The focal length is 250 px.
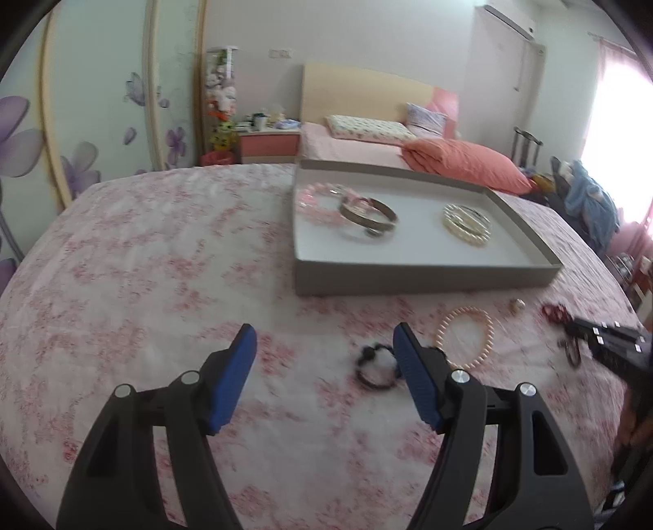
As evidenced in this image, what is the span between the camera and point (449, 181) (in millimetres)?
352

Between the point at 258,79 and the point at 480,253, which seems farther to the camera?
the point at 258,79

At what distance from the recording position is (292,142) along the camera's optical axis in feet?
5.690

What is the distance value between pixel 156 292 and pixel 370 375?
0.579 feet

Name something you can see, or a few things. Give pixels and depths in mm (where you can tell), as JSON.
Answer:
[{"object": "pink nightstand", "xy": [269, 142], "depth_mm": 1708}, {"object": "orange pillow", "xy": [461, 162], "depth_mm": 1052}, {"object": "grey tray", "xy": [408, 281], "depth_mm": 187}, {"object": "white pearl bracelet", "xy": [467, 224]}, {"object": "pink bead bracelet", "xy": [314, 200]}, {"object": "silver bangle", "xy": [367, 214]}]

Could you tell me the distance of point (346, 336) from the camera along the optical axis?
167 mm

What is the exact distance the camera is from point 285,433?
0.374ft

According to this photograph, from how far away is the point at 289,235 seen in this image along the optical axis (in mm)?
246

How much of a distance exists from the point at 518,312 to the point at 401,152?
154.9 cm

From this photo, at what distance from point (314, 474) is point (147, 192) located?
400 millimetres

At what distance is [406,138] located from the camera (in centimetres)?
164.8

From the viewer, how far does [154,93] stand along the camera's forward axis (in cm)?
88.3

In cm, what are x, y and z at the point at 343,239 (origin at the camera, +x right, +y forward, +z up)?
(1.8, 24.5, 2.6)

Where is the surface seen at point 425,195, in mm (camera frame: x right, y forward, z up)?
(151, 348, 107)

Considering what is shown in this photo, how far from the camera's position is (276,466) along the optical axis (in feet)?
0.325

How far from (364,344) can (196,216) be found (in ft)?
0.744

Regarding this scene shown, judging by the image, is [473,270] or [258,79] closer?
[473,270]

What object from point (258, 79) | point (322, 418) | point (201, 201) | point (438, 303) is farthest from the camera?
point (258, 79)
